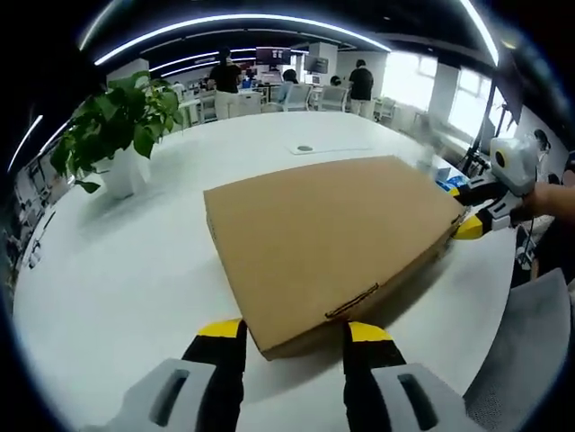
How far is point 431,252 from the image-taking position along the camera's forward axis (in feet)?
0.489

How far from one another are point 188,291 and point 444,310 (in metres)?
0.329

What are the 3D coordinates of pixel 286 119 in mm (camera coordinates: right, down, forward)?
(-46, -520, 741)

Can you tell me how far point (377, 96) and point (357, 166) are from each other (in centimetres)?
515.6

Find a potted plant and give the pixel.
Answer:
[117,126]

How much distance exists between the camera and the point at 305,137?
0.561 metres

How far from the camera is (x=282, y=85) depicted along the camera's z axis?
6.686 ft

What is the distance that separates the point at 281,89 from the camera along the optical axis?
2072 millimetres

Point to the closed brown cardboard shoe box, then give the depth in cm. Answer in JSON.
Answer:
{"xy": [333, 234], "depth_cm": 13.4}

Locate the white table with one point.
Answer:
[117,262]

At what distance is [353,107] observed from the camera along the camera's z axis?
278.0cm

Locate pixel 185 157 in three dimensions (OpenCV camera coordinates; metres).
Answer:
(-0.321, -0.222, 0.449)

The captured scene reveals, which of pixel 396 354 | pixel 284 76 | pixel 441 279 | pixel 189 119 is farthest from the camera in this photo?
pixel 189 119

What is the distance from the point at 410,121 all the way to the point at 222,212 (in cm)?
497.1

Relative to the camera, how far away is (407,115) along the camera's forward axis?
3.286 meters

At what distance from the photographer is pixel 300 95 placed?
2.137m

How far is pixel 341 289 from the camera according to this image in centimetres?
10.5

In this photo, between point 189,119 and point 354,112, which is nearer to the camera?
point 189,119

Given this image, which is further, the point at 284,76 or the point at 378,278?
the point at 284,76

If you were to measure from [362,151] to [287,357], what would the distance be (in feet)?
1.810
